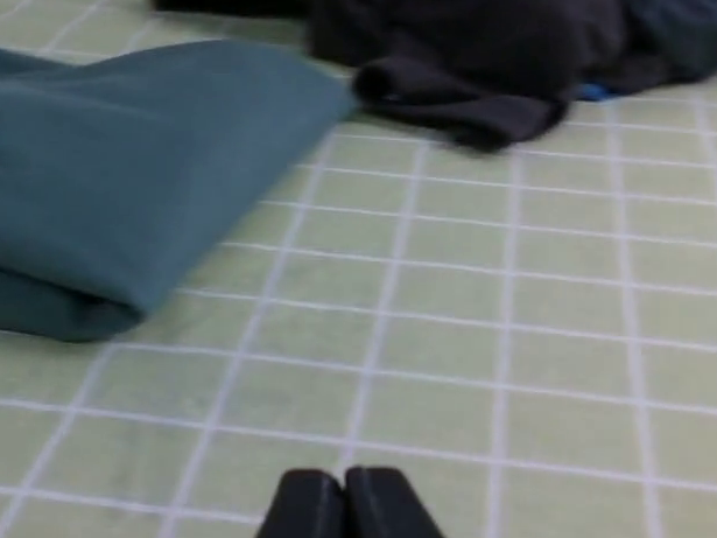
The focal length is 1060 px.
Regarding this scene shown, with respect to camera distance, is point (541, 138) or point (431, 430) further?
point (541, 138)

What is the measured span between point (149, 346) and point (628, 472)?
0.174 meters

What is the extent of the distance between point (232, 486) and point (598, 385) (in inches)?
5.43

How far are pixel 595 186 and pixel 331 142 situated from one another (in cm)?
13.2

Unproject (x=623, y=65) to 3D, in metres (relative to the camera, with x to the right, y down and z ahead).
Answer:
(0.145, -0.112, 0.591)

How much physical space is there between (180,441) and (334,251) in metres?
0.132

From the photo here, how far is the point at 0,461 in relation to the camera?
0.335 metres

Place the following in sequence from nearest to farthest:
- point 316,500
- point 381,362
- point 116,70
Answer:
1. point 316,500
2. point 381,362
3. point 116,70

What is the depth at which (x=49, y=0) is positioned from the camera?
70.8 centimetres

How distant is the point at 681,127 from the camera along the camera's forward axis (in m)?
0.570

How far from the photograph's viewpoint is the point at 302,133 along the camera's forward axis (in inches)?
19.78

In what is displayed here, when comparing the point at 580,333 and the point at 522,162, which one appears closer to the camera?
the point at 580,333

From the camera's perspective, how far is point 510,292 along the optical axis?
431mm

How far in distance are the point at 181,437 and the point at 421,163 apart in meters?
0.224

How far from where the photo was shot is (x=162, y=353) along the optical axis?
1.269 ft

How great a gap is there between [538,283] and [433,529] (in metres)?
0.345

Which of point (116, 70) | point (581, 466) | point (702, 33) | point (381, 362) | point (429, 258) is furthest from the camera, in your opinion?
point (702, 33)

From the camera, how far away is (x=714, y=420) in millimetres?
369

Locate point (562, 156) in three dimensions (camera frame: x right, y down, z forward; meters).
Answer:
(0.102, -0.056, 0.535)

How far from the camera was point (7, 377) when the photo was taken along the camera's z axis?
0.371 meters

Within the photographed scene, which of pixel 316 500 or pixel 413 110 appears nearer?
pixel 316 500

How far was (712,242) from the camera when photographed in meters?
0.470

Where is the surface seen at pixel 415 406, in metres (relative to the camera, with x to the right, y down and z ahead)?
(0.020, 0.048, 0.368)
